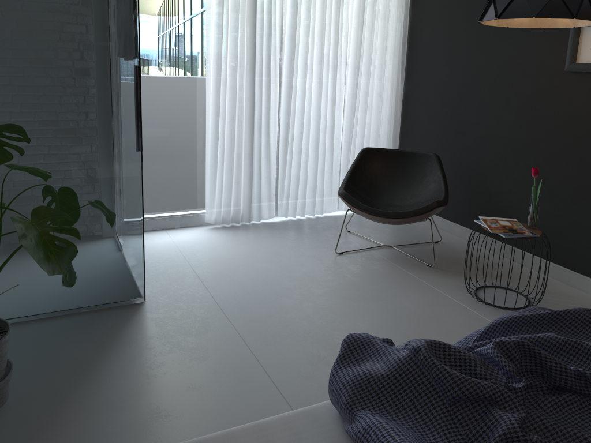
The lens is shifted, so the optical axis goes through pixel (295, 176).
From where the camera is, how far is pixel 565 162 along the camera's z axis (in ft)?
10.6

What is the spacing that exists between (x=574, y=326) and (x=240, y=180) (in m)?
2.97

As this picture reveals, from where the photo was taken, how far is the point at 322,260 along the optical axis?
350 centimetres

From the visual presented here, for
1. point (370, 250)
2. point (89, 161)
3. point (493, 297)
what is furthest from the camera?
point (370, 250)

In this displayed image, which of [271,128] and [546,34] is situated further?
[271,128]

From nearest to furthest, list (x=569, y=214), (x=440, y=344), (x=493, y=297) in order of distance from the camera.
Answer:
(x=440, y=344)
(x=493, y=297)
(x=569, y=214)

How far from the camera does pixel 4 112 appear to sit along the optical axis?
2322 mm

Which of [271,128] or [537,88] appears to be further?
[271,128]

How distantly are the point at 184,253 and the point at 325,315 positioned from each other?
1.24 metres

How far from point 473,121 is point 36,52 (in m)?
3.00

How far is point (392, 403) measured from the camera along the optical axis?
1.17m

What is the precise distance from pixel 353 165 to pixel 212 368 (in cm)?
214

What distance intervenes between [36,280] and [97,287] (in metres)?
0.29

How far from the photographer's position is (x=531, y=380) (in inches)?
49.5

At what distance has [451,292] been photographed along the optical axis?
10.1 feet

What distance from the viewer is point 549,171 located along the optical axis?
334cm

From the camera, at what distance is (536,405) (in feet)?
4.00

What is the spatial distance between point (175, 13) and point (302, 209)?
1888 mm

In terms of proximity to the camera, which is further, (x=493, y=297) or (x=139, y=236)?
(x=493, y=297)

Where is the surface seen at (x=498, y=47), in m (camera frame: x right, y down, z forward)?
(1.46, -0.92, 3.65)

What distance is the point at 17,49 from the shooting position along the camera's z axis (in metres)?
2.29

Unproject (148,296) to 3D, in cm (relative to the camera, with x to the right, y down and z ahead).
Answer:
(-83, 68, 287)

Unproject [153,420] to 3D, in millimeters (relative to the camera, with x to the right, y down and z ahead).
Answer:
(-523, 902, 1882)
